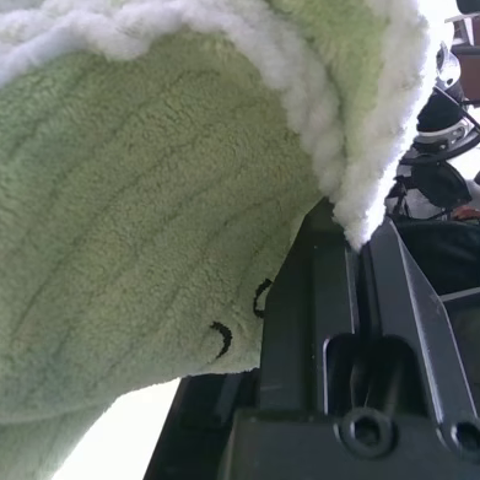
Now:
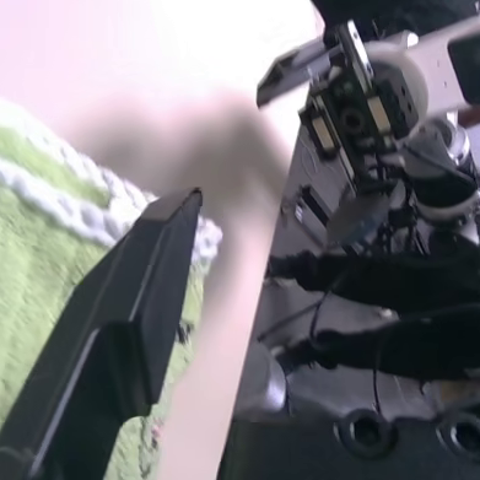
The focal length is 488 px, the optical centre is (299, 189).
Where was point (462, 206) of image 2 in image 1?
[446, 131]
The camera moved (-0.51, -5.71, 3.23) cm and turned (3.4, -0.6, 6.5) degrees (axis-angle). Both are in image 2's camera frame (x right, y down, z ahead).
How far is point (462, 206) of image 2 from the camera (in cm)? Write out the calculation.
Match in image 1: (446, 131)
Lens distortion: small
Without the rotation = (446, 131) rotated by (-3.4, 0.6, -6.5) degrees = (445, 144)
Disparity in y = 144 − 206 = -62 px
Pixels from centre = 144 − 189 = -45 px
Depth = (focal length × move down − pixels from centre × move ahead) / disparity = (488 × (-5.71) − (-45) × 3.23) / (-62) = (-2786.48 − (-145.35)) / (-62) = -2641.13 / (-62) = 42.6 cm
